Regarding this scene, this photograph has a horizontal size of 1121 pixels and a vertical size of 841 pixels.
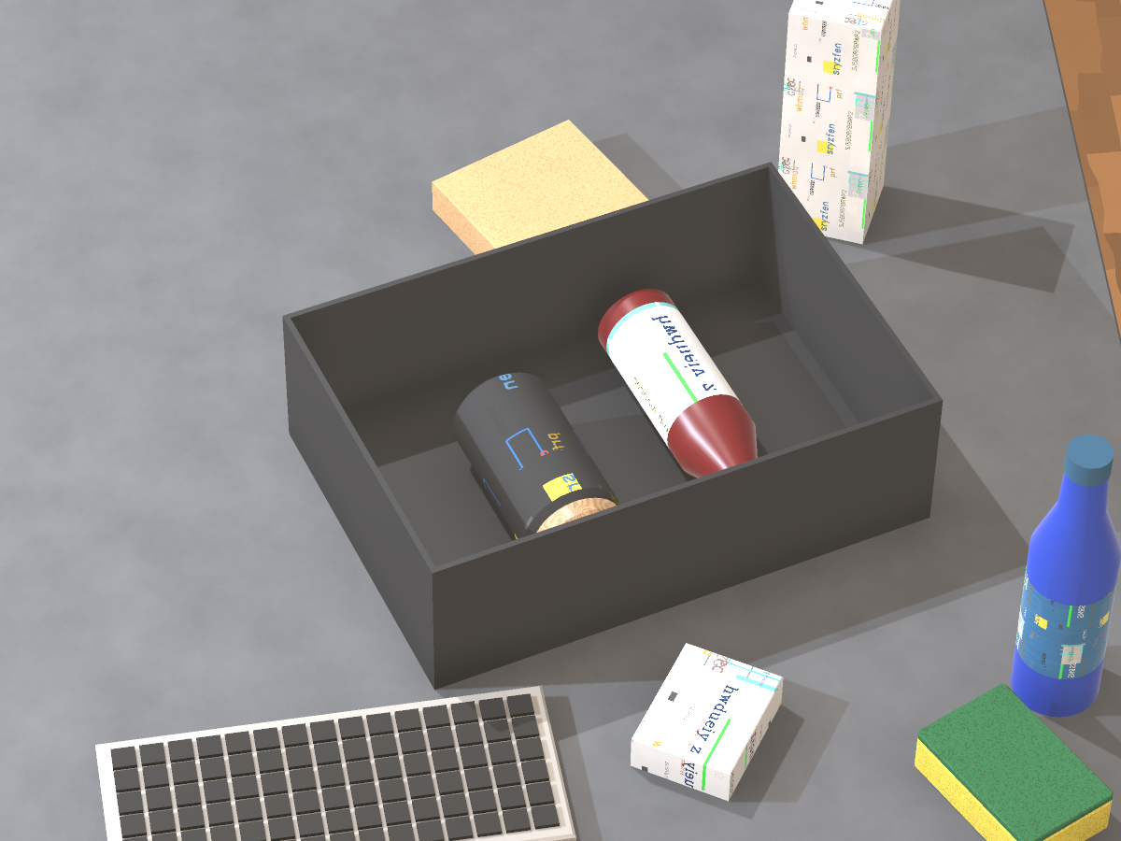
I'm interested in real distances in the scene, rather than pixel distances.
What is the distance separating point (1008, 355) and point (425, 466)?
439 mm

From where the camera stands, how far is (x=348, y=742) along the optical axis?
2.723m

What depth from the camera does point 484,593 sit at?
107.41 inches

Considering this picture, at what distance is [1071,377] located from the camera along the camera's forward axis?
2.983 m

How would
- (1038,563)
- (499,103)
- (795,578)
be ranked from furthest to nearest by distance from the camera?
(499,103) → (795,578) → (1038,563)

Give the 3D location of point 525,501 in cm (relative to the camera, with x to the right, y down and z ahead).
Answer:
(-2.4, 5.5, 280.9)

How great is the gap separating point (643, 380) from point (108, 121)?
1.696 feet

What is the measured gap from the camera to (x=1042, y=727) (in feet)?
8.901

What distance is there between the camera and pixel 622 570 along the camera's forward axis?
2.776 metres

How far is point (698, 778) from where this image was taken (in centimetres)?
271.0

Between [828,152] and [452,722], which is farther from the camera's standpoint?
[828,152]

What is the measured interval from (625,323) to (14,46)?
0.596 m

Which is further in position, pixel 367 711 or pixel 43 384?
pixel 43 384

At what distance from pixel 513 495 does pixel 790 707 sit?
0.790 ft

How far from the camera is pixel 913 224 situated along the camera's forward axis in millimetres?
3091

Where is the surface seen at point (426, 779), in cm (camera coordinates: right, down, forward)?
(-8.8, 23.6, 270.2)

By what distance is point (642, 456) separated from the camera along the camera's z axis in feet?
9.585
